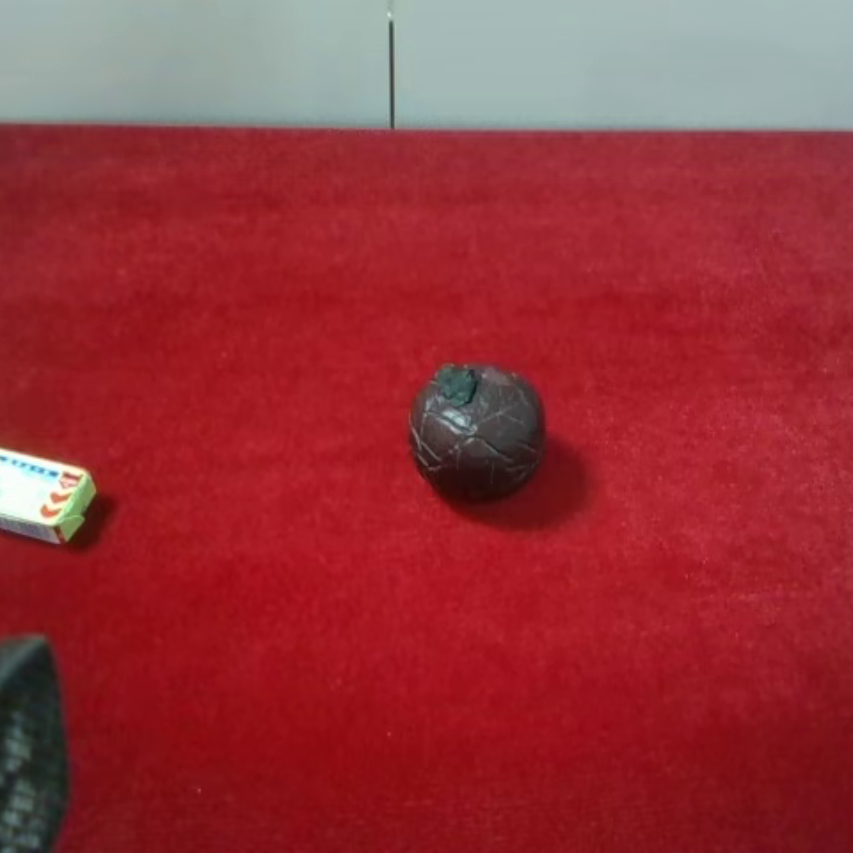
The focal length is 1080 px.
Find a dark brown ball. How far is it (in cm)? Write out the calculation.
Position in the image: (477, 430)
Opposite edges: (477, 366), (477, 502)
Size in pixels = 502 - 366 = 136 px
Physical size ≈ 5.6 cm
Depth = focal length · physical size / size in pixels = 1080 · 5.6 / 136 = 44.5 cm
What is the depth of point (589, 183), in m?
0.629
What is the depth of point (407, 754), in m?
0.394
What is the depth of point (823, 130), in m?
0.688
